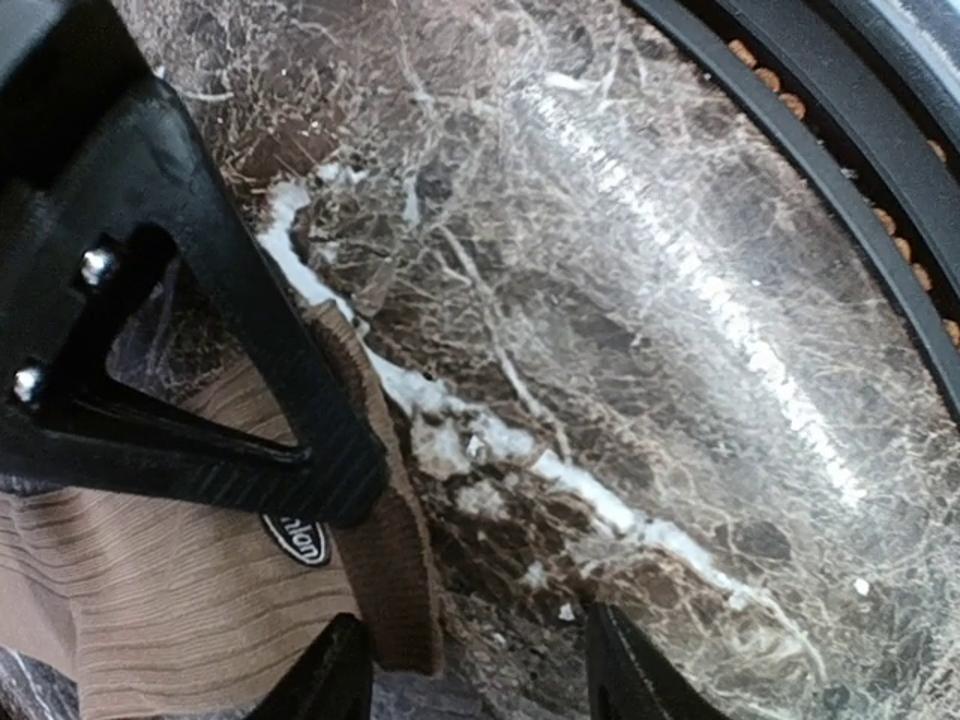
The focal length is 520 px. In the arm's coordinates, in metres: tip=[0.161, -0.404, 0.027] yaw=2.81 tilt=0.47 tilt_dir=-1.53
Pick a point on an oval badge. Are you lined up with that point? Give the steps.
Oval badge: at (305, 540)
Spot straight below the gripper: (489, 610)
Offset right in the picture ≈ -0.041 m
Offset up in the picture ≈ 0.014 m
Picture right, in the arm's axes = (cos(yaw), sin(yaw)) = (cos(2.81), sin(2.81)) = (-0.946, 0.326)
Picture up, in the arm's axes = (-sin(yaw), cos(yaw)) = (-0.326, -0.946)
Move = offset right × picture right + offset up × picture up = -0.041 × (-0.946, 0.326) + 0.014 × (-0.326, -0.946) = (0.034, -0.027) m
New position = tip + move = (0.161, -0.404) + (0.034, -0.027) = (0.195, -0.431) m
Distance to move = √(0.034² + (-0.027)²) = 0.043 m
Lined up (within 0.02 m)? 0.043 ≥ 0.02, so no
